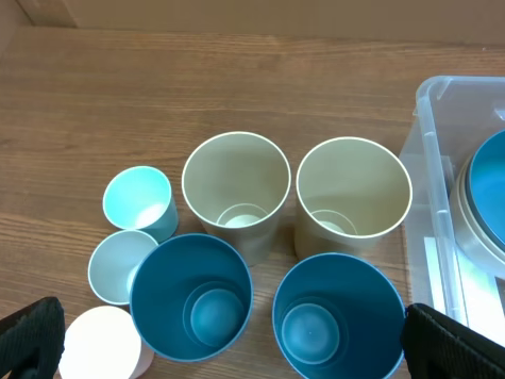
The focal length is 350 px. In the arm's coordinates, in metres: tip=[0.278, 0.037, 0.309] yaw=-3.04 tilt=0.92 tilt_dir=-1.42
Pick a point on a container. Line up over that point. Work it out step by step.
Container: at (470, 106)
Where the gripper would land: (253, 352)
Gap right in the image: about 0.231 m
Gap up in the image: about 0.230 m
Image right, in the arm's axes = (cos(yaw), sin(yaw)) = (cos(-3.04), sin(-3.04)) = (-0.995, -0.101)
Image up, in the arm's axes = (-sin(yaw), cos(yaw)) = (0.101, -0.995)
Move = gap right * image right + gap up * image up = 0.231 * (-0.995, -0.101) + 0.230 * (0.101, -0.995) = (-0.207, -0.252) m
New position = tip + move = (0.278, 0.037) + (-0.207, -0.252) = (0.071, -0.215) m
Distance to move = sqrt((-0.207)^2 + (-0.252)^2) = 0.326 m
Lined up already (within 0.02 m)? 0.326 >= 0.02, so no
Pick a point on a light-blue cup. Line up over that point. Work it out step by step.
Light-blue cup: at (139, 206)
Where the gripper would land: (253, 352)
Gap right in the image: about -0.138 m
Gap up in the image: about 0.163 m
Image right, in the arm's axes = (cos(yaw), sin(yaw)) = (cos(-3.04), sin(-3.04)) = (-0.995, -0.101)
Image up, in the arm's axes = (-sin(yaw), cos(yaw)) = (0.101, -0.995)
Move = gap right * image right + gap up * image up = -0.138 * (-0.995, -0.101) + 0.163 * (0.101, -0.995) = (0.154, -0.148) m
New position = tip + move = (0.278, 0.037) + (0.154, -0.148) = (0.432, -0.111) m
Distance to move = sqrt(0.154^2 + (-0.148)^2) = 0.214 m
Lined up already (within 0.02 m)? 0.214 >= 0.02, so no
